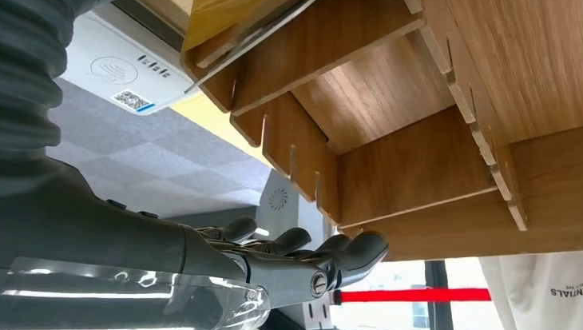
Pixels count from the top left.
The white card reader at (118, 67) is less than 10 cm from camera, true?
no
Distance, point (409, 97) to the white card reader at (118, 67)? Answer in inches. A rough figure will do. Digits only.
7
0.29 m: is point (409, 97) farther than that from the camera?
no
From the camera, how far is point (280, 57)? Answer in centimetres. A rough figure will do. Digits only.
16
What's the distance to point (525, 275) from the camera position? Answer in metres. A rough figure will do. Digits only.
0.75
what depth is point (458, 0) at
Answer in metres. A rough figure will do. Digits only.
0.14
